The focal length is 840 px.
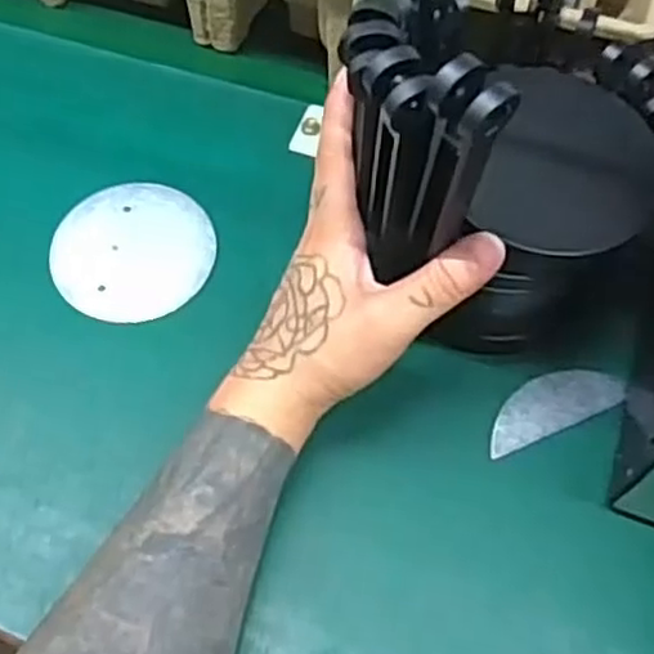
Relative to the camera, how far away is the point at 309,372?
372mm

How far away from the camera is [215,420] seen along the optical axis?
0.366 metres

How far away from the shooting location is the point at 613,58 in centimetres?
39.7

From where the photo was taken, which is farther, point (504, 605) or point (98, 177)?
point (98, 177)

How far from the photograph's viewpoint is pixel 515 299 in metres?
0.445

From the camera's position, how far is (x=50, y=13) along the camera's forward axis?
584 millimetres

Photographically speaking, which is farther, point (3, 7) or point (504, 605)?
point (3, 7)

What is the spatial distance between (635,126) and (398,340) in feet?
0.481

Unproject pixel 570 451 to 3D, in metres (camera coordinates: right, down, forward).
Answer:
(0.116, 0.059, 0.433)

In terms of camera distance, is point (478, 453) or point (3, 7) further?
point (3, 7)

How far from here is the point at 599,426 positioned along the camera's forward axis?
1.438ft

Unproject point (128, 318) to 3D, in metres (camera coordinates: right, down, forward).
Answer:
(-0.110, -0.005, 0.455)

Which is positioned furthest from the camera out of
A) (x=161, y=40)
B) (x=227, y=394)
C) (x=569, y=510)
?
(x=161, y=40)

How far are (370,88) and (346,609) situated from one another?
0.757ft

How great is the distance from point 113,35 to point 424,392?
13.23 inches

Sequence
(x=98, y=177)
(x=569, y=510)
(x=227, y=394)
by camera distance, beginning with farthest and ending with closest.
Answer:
(x=98, y=177), (x=569, y=510), (x=227, y=394)

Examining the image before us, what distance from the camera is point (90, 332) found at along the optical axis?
0.451 meters

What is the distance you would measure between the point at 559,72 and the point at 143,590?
0.300 metres

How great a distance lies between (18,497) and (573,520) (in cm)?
26.4

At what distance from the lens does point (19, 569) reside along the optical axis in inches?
15.43

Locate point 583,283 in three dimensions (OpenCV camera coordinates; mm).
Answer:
(126, -23, 442)

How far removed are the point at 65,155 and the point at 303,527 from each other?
27.1 centimetres

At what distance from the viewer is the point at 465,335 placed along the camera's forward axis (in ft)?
1.487
